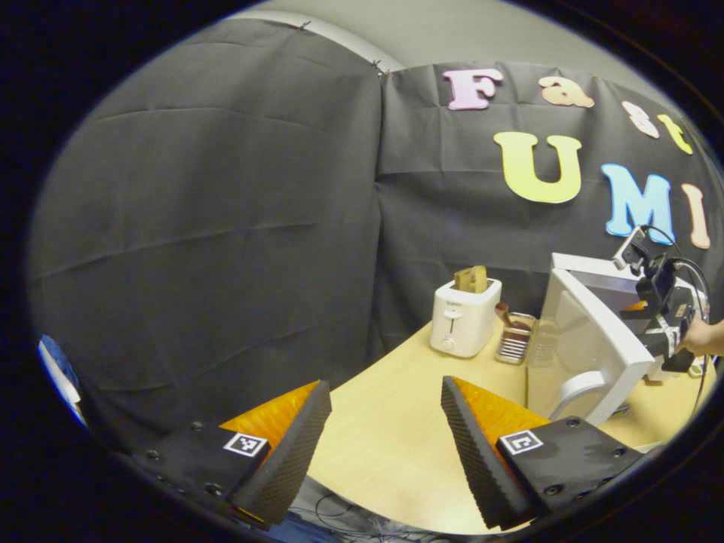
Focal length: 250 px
Hey, which is nearer the camera, the wooden table @ (415, 422) or the microwave @ (581, 290)?
=> microwave
Which has more distance from the camera: the point at (319, 276) or the point at (436, 421)?
=> point at (319, 276)
Could you estimate how far the small metal rack @ (514, 340) is from the camera in centimeters? Digits only.
=> 45.2
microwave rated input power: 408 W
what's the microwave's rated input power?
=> The microwave's rated input power is 408 W.
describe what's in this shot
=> An open gripper with orange-and-black fingers faces a light wooden table with a white toaster holding bread and a white microwave with its door open, in front of a black cloth backdrop with colorful letters, while a hand holds another device at the right.
How much further away from here is the point at (415, 327) than the white toaster @ (464, 317) in centimeters? Digits only.
=> 53.1
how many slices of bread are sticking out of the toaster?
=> Two slices are sticking out.
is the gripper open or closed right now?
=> The gripper is open.
